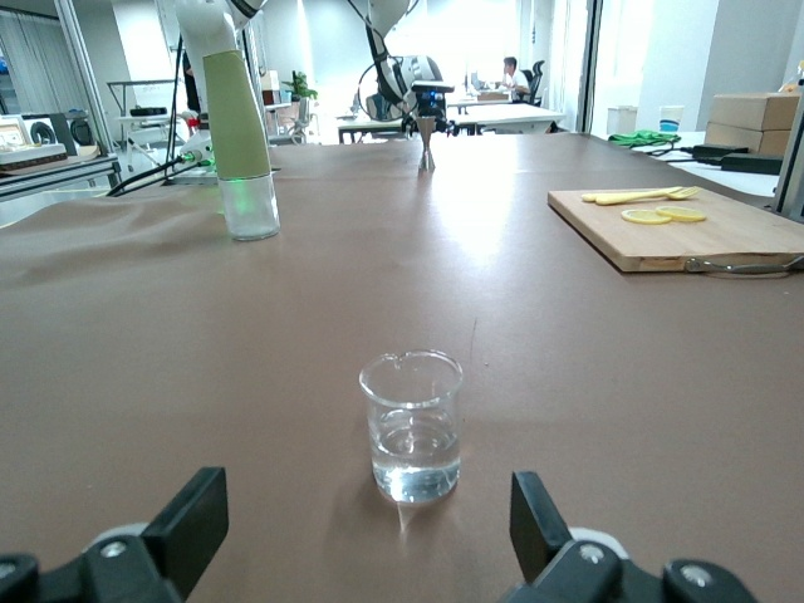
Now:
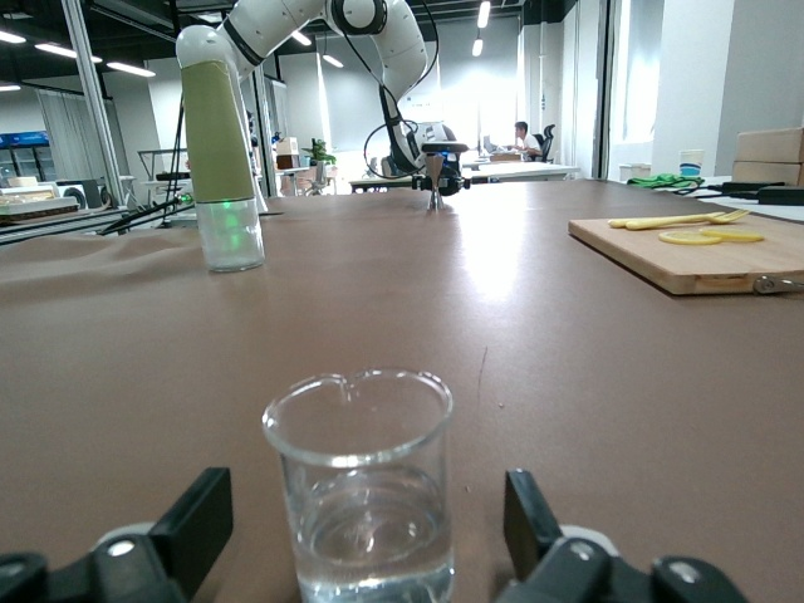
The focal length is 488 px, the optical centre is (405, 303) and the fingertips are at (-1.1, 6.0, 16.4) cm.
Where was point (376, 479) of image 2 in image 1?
[411, 414]
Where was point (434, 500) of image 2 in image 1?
[449, 426]
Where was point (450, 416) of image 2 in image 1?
[461, 383]
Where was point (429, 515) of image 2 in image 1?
[446, 435]
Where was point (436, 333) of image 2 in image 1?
[436, 305]
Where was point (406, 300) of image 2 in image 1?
[409, 273]
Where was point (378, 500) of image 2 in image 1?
[416, 426]
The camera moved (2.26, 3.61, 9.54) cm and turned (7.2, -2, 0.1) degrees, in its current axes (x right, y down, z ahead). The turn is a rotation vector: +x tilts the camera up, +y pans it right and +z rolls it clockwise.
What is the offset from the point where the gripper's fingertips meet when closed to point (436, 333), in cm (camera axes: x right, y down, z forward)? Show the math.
Same point in image 1: (436, 305)
Lens distortion: small
Corrected for the turn = (436, 305) rotated by (-7.2, 2, -0.1) degrees = (454, 367)
Disparity in y = 367 − 333 = 34 px
Pixels from centre = 367 − 303 = 64 px
Depth = (focal length × move down − pixels from centre × move ahead) ÷ disparity = (488 × 3.61 − 64 × 9.54) ÷ 34 = (1761.68 − 610.56) ÷ 34 = 1151.12 ÷ 34 = 33.9 cm
Right of the camera = (x − centre x) × depth ÷ focal length = (436 − 405) × 33.9 ÷ 488 = 2.2 cm
Down from the camera = (y − centre y) × depth ÷ focal length = (333 − 303) × 33.9 ÷ 488 = 2.1 cm
Offset = (right, down, depth) − fingertips = (2.2, 2.1, 33.9) − (-1.1, 6.0, 16.4) = (3.3, -3.9, 17.5) cm
If I closed now, would that point be between the fingertips? no
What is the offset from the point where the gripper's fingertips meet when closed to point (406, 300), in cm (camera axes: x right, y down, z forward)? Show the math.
Same point in image 1: (409, 273)
Lens distortion: small
Corrected for the turn = (409, 273) rotated by (-7.2, 2, -0.1) degrees = (426, 334)
Disparity in y = 334 − 300 = 34 px
Pixels from centre = 334 − 303 = 31 px
Depth = (focal length × move down − pixels from centre × move ahead) ÷ disparity = (488 × 3.61 − 31 × 9.54) ÷ 34 = (1761.68 − 295.74) ÷ 34 = 1465.94 ÷ 34 = 43.1 cm
Right of the camera = (x − centre x) × depth ÷ focal length = (406 − 405) × 43.1 ÷ 488 = 0.1 cm
Down from the camera = (y − centre y) × depth ÷ focal length = (300 − 303) × 43.1 ÷ 488 = -0.3 cm
Offset = (right, down, depth) − fingertips = (0.1, -0.3, 43.1) − (-1.1, 6.0, 16.4) = (1.2, -6.3, 26.7) cm
If I closed now, would that point be between the fingertips? no
